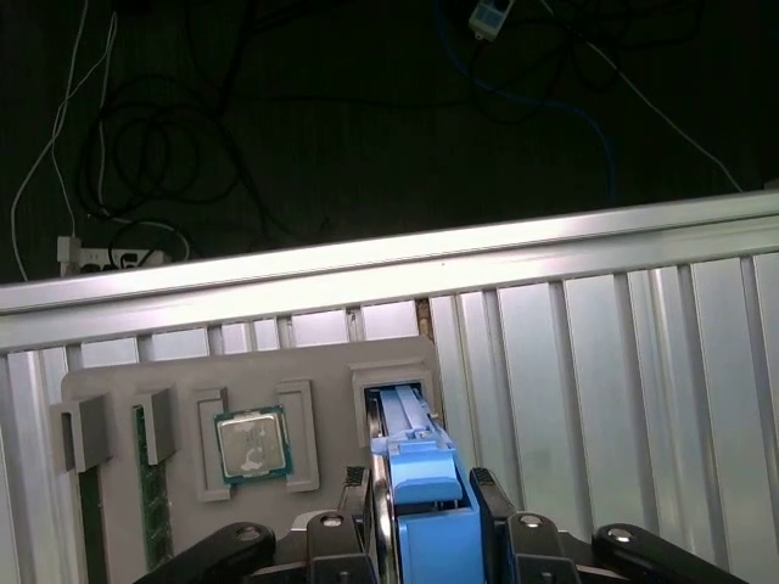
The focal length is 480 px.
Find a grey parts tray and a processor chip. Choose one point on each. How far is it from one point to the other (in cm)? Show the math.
Grey parts tray: pixel (244, 371), depth ≈ 26.7 cm
Processor chip: pixel (252, 439), depth ≈ 25.4 cm
Gap in the image plane ≈ 3.5 cm
Depth gap = 26.7 - 25.4 = 1.3 cm
Distance = √(gap in the image plane² + depth gap²) = √(3.5² + 1.3²) = 3.7 cm
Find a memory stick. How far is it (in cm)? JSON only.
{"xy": [147, 481], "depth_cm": 24.2}
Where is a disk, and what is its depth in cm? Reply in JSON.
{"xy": [420, 486], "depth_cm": 11.8}
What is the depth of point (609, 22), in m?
1.132
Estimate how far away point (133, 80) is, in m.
1.085
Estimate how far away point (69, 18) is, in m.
1.079
